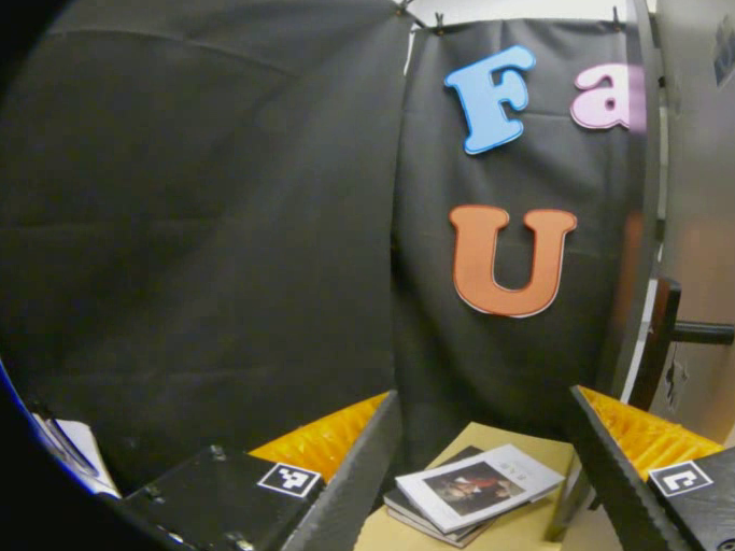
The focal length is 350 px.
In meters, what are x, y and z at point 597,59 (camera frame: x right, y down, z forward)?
(0.553, -0.663, 0.586)

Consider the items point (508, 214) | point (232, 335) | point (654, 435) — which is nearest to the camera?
point (654, 435)

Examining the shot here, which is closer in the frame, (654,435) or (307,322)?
(654,435)

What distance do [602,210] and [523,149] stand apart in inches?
10.88

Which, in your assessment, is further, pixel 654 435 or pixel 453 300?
pixel 453 300

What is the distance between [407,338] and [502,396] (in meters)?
0.34

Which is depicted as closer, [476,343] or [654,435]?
[654,435]

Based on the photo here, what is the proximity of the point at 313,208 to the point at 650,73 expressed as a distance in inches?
26.63

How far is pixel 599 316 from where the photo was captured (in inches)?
28.24

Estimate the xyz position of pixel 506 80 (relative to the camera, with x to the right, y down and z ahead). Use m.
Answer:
(0.335, -0.610, 0.742)

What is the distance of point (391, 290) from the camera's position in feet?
3.24

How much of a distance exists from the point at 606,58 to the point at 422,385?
48.60 inches

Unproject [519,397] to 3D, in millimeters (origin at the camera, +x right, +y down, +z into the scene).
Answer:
(409, 418, 877)

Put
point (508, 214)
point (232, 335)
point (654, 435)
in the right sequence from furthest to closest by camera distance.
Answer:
point (508, 214) > point (232, 335) > point (654, 435)

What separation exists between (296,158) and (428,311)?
0.57 m

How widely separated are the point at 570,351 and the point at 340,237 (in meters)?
0.68

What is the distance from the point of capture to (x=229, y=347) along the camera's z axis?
0.68 m

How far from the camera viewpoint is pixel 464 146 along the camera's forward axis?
33.34 inches

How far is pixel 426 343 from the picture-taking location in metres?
1.00

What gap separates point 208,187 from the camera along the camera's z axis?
597 millimetres

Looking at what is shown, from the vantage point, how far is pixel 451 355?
3.149 ft

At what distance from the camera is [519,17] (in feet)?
2.31

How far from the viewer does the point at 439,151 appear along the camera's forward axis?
87.5 centimetres
